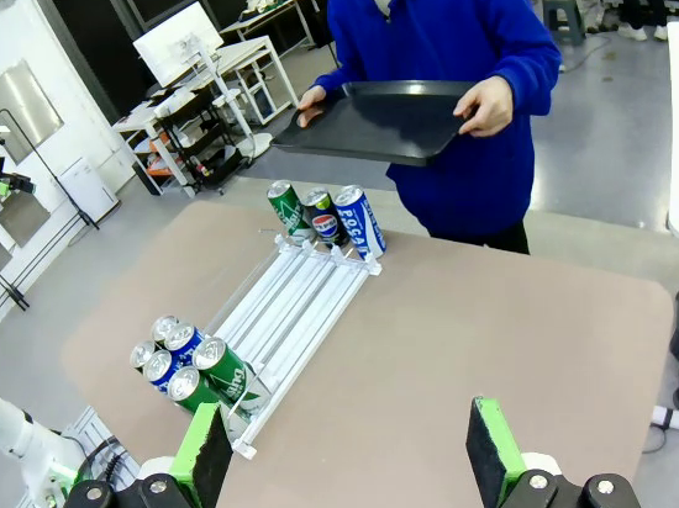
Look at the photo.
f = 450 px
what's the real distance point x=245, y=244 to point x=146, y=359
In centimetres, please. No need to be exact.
I get 40 cm.
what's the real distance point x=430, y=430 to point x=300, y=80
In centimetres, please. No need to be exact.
I get 439 cm.
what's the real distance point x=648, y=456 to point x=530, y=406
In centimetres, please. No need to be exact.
I get 101 cm.
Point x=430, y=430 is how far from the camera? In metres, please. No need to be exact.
Depth: 0.53 m.
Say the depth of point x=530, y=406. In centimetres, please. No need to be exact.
Close to 50 cm.
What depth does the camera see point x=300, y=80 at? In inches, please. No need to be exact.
Around 173 in.
